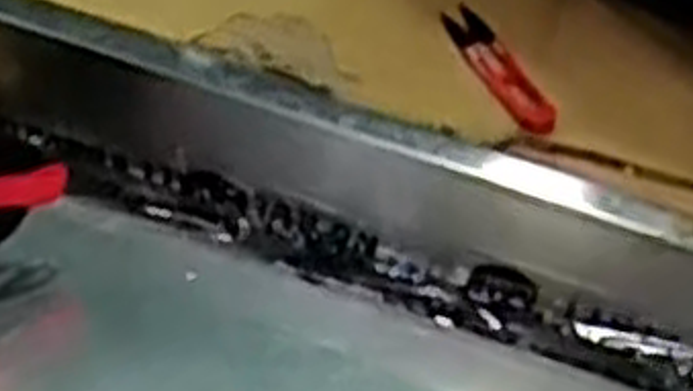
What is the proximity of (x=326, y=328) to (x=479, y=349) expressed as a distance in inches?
2.97

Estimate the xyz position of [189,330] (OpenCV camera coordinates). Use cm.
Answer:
(-7.6, 6.5, 71.2)

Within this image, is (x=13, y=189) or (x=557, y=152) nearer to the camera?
(x=13, y=189)

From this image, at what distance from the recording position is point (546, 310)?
716mm

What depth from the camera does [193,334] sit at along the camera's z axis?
0.71 m

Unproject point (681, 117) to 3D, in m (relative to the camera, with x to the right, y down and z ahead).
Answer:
(0.184, -0.043, 0.807)

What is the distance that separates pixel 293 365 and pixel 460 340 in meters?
0.08

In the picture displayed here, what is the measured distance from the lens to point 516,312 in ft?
2.35

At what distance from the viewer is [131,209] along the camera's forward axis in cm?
75.9

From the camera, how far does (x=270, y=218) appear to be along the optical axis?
751 millimetres

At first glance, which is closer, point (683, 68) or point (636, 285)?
point (636, 285)

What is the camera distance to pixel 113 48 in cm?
72.0

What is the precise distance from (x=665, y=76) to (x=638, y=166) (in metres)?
0.07

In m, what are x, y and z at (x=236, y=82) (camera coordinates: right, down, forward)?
(-0.052, -0.053, 0.707)

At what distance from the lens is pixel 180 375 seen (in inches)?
27.52

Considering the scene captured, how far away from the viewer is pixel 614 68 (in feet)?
2.70

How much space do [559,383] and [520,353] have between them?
0.02 m

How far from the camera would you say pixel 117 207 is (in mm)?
759

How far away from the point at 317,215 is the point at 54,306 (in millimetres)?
137

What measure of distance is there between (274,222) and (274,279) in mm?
32

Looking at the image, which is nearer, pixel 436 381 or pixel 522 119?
pixel 436 381
